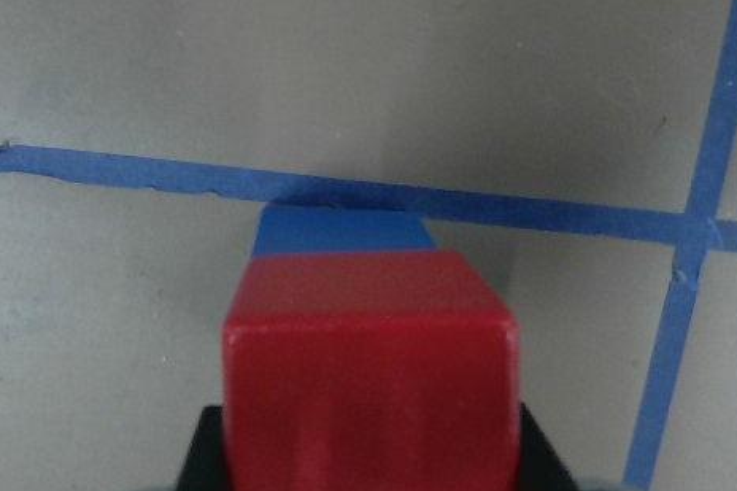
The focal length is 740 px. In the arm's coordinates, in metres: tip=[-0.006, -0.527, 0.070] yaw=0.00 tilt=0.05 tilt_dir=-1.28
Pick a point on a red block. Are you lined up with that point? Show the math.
Red block: at (367, 398)
Going straight down, the gripper lands at: (360, 442)
Error right in the image ≈ -0.001 m
Error up in the image ≈ 0.022 m
Image right, in the arm's axes = (cos(yaw), sin(yaw)) = (cos(0.00), sin(0.00)) = (1.000, 0.000)
Image up, in the arm's axes = (-sin(yaw), cos(yaw)) = (0.000, 1.000)
Move = error right × image right + error up × image up = -0.001 × (1.000, 0.000) + 0.022 × (0.000, 1.000) = (-0.001, 0.022) m
Target = tip + move = (-0.006, -0.527) + (-0.001, 0.022) = (-0.007, -0.505) m
Distance to move = √((-0.001)² + 0.022²) = 0.022 m
Lined up (within 0.02 m)? 0.022 ≥ 0.02, so no
